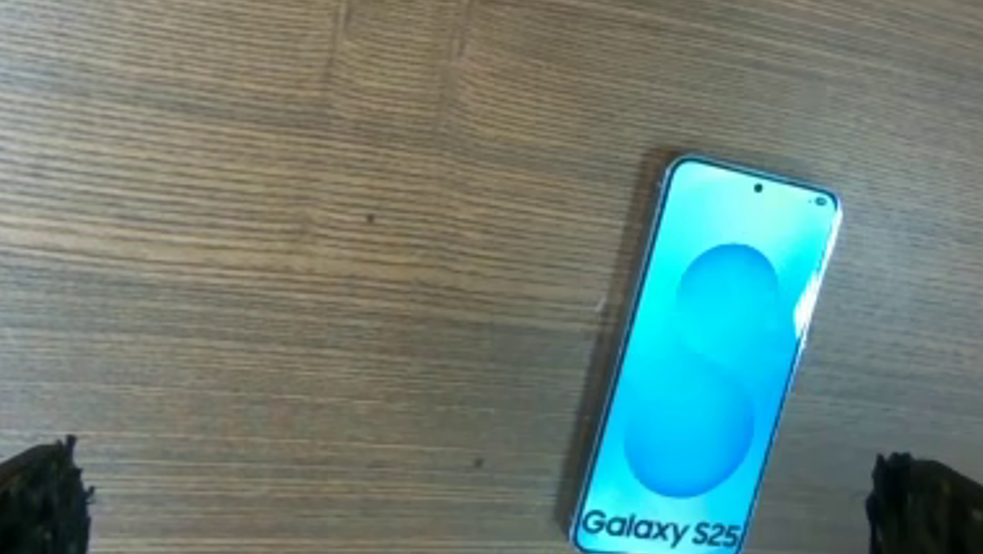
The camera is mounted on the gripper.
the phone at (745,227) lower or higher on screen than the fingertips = higher
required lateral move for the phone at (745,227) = right
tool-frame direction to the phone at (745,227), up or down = down
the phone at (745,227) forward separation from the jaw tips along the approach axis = 190 millimetres
